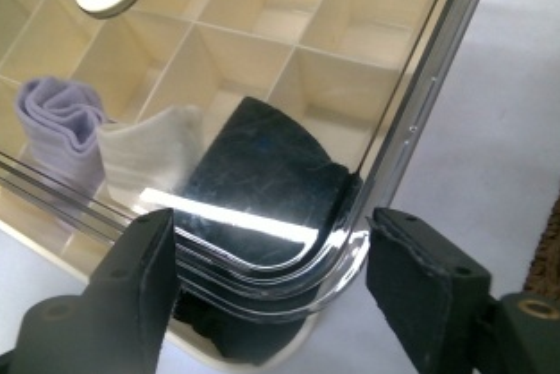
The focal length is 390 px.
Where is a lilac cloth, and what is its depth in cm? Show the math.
Position in the image: (59, 108)
Edges: (56, 181), (62, 81)
Size in pixels = sqrt((62 - 56)**2 + (181 - 81)**2) = 100 px
True size ~ 4.7 cm
Depth = focal length * true size / size in pixels = 390 * 4.7 / 100 = 18.3 cm
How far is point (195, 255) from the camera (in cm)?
13.1
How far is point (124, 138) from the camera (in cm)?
15.0
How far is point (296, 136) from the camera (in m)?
0.135
